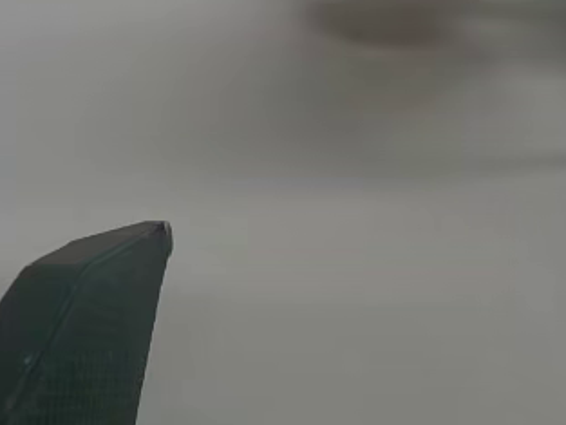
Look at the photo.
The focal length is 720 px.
1. Check whether pixel (536, 73) lies at a greater depth than pixel (60, 396). True or false?
true
2. As seen in the photo, which lies farther from the camera: pixel (125, 340) or pixel (22, 373)?
pixel (125, 340)
3. Quick one: depth of pixel (123, 281)?
roughly 8.5 cm
4. Estimate how far pixel (60, 396) lies from pixel (118, 319) in the physical scene.
roughly 1.6 cm
5. Estimate the distance that separates pixel (22, 373) and pixel (536, 73).
roughly 21.8 cm
6. Camera-to-pixel (120, 264) range?
roughly 8.4 cm
